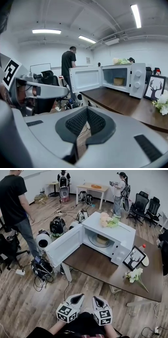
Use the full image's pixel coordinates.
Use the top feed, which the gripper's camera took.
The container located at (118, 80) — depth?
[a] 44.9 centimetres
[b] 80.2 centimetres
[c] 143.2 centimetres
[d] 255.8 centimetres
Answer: a
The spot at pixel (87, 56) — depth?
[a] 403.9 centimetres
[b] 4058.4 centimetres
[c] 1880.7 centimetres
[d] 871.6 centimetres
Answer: a
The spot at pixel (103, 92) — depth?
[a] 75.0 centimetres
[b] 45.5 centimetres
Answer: b
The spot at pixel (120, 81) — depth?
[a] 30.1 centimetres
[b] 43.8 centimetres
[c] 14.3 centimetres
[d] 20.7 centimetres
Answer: b
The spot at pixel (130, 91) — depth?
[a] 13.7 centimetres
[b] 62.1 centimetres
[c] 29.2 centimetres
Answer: c
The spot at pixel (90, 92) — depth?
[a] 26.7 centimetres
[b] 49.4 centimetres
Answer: b
